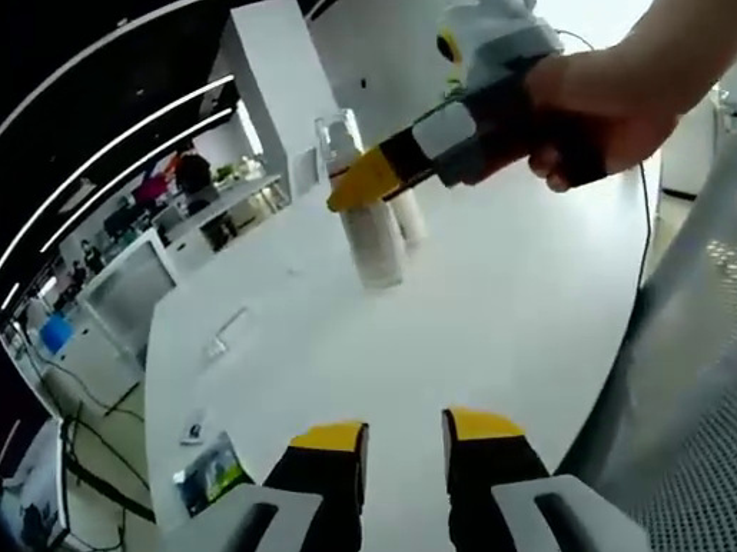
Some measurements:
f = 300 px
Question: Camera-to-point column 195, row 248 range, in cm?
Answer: 210.0 cm.

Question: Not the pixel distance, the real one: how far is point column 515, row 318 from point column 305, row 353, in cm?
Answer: 27.7 cm.

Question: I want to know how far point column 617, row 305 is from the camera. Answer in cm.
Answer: 25.6 cm.

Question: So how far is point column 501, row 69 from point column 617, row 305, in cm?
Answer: 28.6 cm.

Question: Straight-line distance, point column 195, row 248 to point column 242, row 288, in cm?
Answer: 178.9 cm.

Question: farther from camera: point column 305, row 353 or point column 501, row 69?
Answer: Point column 305, row 353.

